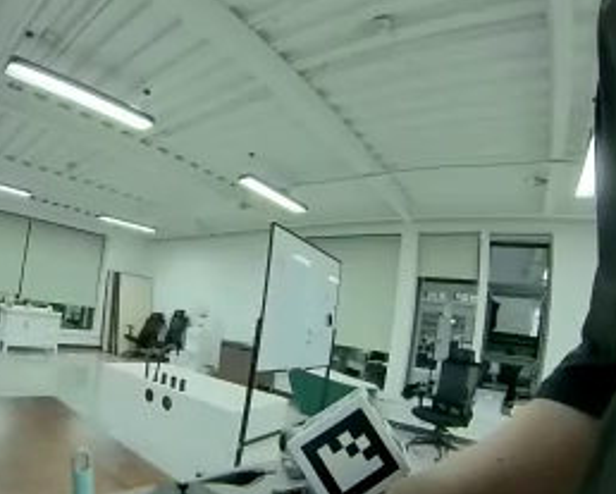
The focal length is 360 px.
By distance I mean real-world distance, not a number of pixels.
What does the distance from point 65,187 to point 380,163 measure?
4161mm

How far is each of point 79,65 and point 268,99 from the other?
1513mm

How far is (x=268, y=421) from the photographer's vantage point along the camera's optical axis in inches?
89.10

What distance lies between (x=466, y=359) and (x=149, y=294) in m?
4.446

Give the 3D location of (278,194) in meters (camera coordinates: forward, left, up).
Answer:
(4.123, 0.319, 0.590)

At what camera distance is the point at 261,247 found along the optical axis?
5.295 m

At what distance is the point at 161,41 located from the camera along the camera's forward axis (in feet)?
7.268

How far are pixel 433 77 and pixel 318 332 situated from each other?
201.3 cm

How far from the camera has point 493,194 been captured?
4.277 meters

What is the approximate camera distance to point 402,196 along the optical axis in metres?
4.608

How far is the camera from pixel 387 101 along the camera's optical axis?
2.935 meters

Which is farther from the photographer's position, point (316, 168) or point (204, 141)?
point (316, 168)

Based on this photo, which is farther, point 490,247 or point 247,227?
point 247,227

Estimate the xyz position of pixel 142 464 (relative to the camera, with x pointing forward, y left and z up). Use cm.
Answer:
(69.4, 36.9, -52.2)

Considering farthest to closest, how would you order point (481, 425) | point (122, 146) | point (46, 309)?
point (46, 309) → point (481, 425) → point (122, 146)

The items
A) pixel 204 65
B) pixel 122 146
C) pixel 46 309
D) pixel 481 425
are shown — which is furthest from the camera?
pixel 46 309

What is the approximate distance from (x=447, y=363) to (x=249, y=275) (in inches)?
112.23

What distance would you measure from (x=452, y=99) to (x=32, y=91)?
3.418 metres

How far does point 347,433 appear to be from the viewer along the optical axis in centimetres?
23.7

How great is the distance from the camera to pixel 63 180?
4373 mm

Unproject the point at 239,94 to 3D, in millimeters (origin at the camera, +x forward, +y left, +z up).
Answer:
(2877, 492, 1252)

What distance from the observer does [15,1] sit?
157.1 centimetres

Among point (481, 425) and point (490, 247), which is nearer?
point (481, 425)
